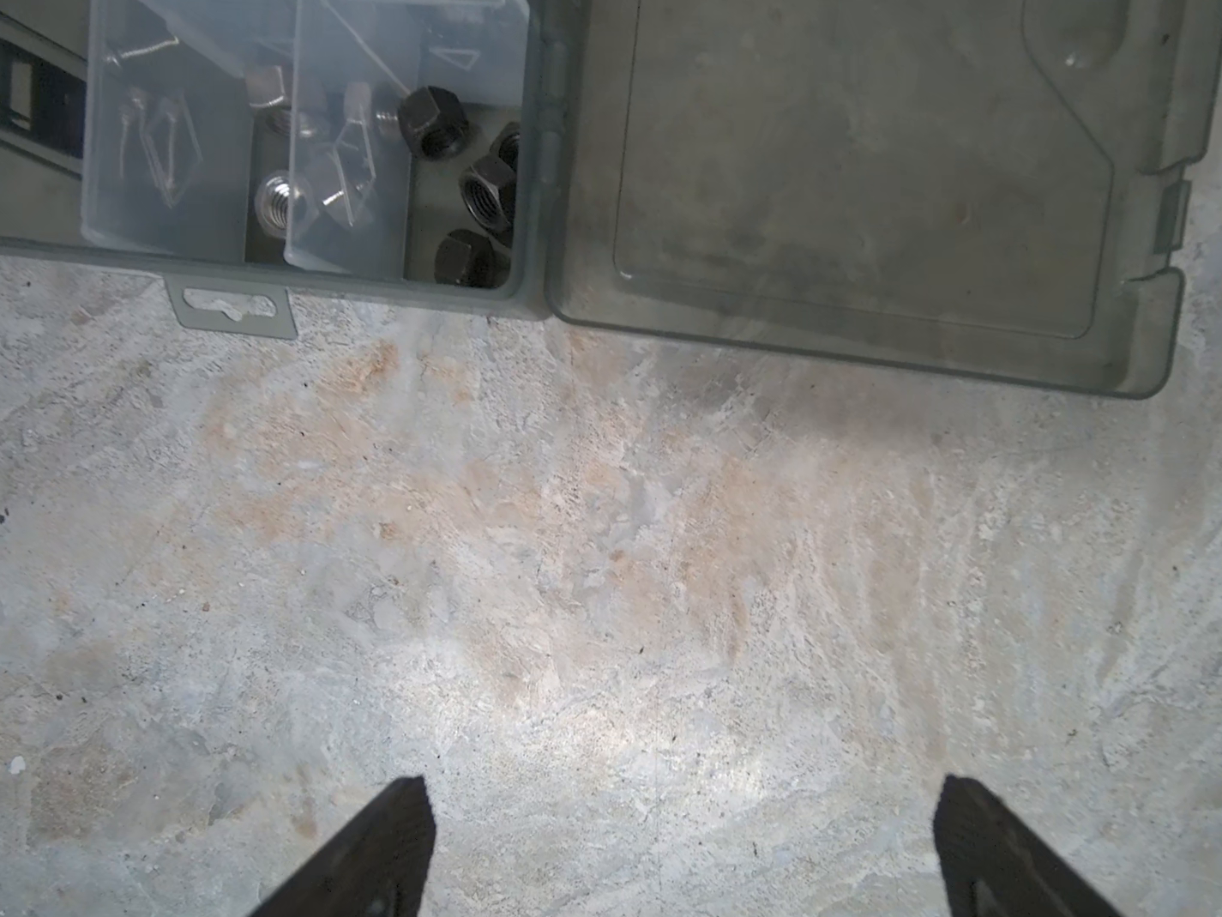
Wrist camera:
Numbering the items starting from the image's left edge, which gets number 1, the lid or the dark nut located at 430,111?
=> The dark nut
Is the lid most distant from the left or right edge of the photo?
=> Left
